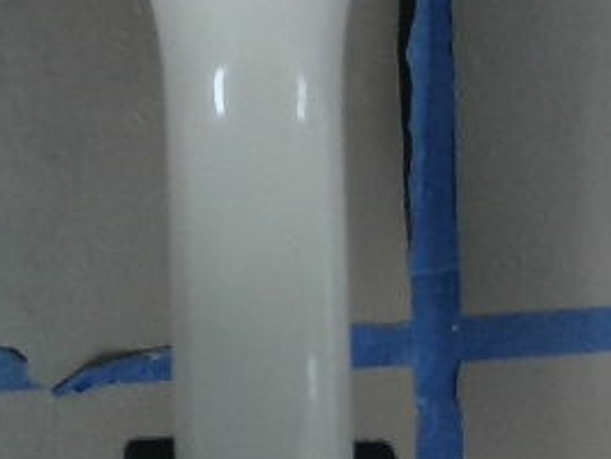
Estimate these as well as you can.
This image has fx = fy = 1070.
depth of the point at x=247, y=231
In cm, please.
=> About 13.6 cm
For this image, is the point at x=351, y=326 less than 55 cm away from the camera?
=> Yes
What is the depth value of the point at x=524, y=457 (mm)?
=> About 234 mm
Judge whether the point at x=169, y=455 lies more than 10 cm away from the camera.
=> Yes
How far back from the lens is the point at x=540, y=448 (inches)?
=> About 9.2 in
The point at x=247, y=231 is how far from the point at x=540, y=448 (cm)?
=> About 12.1 cm
